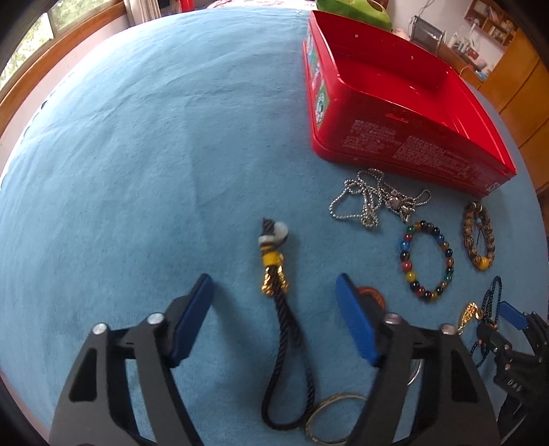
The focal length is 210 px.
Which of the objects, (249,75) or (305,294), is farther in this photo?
(249,75)

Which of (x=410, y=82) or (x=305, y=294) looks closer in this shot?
(x=305, y=294)

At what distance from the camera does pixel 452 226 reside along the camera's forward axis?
0.495 ft

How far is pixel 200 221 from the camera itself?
0.13 m

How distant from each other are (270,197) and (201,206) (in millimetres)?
46

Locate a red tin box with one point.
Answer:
(395, 144)

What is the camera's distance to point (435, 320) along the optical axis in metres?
0.12

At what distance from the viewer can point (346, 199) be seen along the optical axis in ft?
0.48

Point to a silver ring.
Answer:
(335,420)

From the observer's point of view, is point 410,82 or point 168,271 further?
point 410,82

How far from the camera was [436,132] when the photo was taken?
105 millimetres

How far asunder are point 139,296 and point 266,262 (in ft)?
0.28

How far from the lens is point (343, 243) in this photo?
0.14m

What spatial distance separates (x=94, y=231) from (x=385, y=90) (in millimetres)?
353

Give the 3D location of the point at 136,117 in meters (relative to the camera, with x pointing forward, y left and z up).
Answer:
(0.158, 0.141, 0.110)

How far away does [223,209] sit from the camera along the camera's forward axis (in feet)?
0.44

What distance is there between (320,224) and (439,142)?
0.11m

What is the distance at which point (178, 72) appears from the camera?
0.19m

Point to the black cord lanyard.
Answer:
(285, 329)

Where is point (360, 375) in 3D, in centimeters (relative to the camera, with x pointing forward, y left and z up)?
(10.8, -5.8, -10.1)

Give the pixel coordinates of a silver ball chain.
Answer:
(371, 201)
